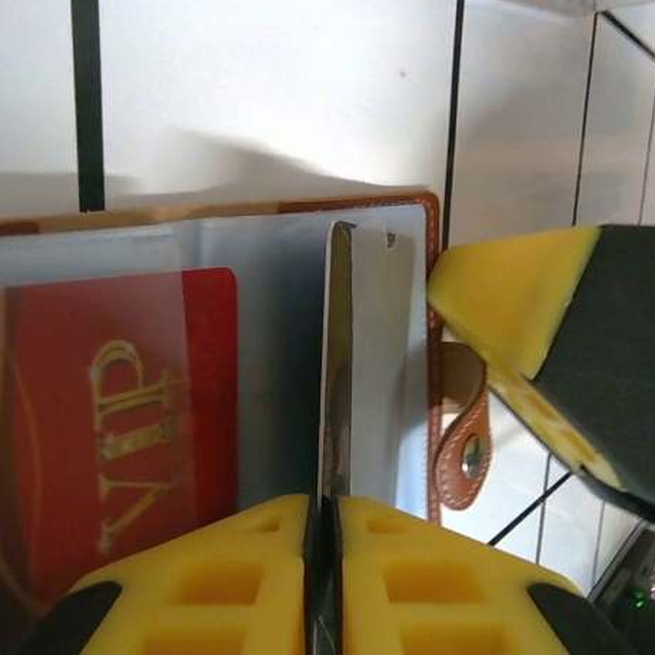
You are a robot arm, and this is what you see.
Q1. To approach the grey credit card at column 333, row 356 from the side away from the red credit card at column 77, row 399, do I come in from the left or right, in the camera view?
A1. right

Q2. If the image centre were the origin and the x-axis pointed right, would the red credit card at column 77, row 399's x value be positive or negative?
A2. negative

